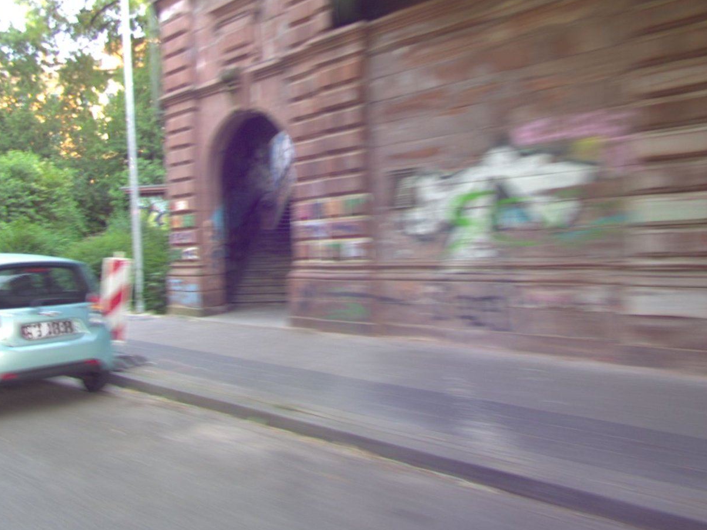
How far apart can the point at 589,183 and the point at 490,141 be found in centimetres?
127

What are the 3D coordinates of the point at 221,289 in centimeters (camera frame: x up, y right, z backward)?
(-45, -257, -1122)

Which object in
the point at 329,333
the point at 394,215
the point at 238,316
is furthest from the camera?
the point at 238,316

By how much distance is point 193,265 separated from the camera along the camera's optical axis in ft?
36.4

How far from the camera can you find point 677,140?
5.84m

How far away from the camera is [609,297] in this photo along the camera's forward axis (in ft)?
21.0

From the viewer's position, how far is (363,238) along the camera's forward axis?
27.3ft

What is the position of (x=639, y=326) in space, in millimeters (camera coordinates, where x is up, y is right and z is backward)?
(-599, 2876, -6147)

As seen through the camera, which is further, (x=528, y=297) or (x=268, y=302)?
(x=268, y=302)

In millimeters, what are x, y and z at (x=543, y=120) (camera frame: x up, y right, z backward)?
(1611, 2160, -6844)

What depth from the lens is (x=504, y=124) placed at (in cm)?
710

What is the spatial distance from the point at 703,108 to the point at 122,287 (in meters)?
6.54

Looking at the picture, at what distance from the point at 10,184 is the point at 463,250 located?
17089 mm

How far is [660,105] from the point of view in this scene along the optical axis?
19.3 feet

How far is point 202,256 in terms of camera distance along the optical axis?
11.0 m

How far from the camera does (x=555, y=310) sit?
6.79 meters

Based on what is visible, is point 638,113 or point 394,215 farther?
point 394,215

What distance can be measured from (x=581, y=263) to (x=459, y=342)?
175cm

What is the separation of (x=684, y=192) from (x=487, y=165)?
214 cm

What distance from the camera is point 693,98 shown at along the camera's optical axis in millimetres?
5813

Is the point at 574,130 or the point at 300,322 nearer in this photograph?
the point at 574,130

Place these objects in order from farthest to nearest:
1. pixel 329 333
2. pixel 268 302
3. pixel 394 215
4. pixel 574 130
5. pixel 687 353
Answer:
pixel 268 302 > pixel 329 333 > pixel 394 215 > pixel 574 130 > pixel 687 353

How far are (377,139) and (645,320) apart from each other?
4.03m
